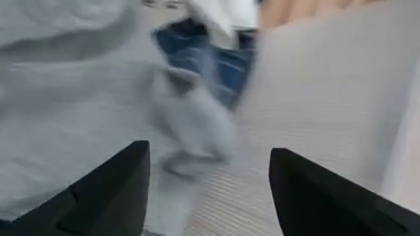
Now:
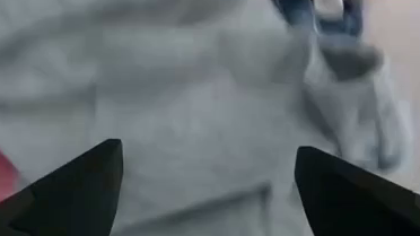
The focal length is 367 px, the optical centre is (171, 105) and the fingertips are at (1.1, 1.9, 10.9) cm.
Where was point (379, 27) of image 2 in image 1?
[271, 57]
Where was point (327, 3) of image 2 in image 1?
[219, 38]
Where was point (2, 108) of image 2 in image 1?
out of view
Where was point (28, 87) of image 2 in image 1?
out of view
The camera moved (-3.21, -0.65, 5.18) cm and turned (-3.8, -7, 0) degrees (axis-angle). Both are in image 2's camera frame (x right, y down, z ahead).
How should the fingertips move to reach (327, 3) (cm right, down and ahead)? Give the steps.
Match in image 1: (219, 38)
Lens distortion: small
Corrected for the turn = (219, 38) rotated by (3.8, 7, 0) degrees = (267, 11)
Disparity in x = 267 - 327 = -60 px
Pixels from centre = 267 - 171 = 96 px
Depth = (focal length * move right - pixels from centre * move ahead) / disparity = (367 * (-3.21) - 96 * 5.18) / (-60) = (-1178.07 - 497.28) / (-60) = -1675.35 / (-60) = 27.9 cm
Right of the camera ≈ 12.1 cm
Down from the camera ≈ -7.8 cm
From the fingertips = (right, down, depth) - fingertips = (12.1, -7.8, 27.9) - (1.1, 1.9, 10.9) = (11.0, -9.7, 17.0) cm
Between the fingers? no
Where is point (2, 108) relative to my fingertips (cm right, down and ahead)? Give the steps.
Match in image 1: out of view, so can't triangulate
Estimated depth ≈ 13.4 cm
Right of the camera = (x - centre x) * depth / focal length = (2 - 171) * 13.4 / 367 = -6.2 cm
Down from the camera = (y - centre y) * depth / focal length = (108 - 105) * 13.4 / 367 = 0.1 cm
From the fingertips = (right, down, depth) - fingertips = (-6.2, 0.1, 13.4) - (1.1, 1.9, 10.9) = (-7.3, -1.8, 2.5) cm
Between the fingers? no
